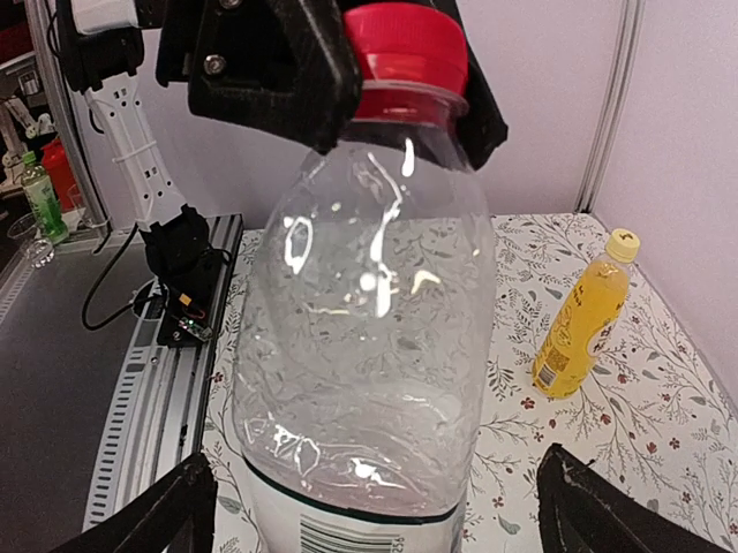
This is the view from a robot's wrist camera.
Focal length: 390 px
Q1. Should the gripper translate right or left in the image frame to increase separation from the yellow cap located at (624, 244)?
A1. left

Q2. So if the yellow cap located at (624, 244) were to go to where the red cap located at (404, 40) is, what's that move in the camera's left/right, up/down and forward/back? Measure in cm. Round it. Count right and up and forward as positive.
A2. [-22, +2, -23]

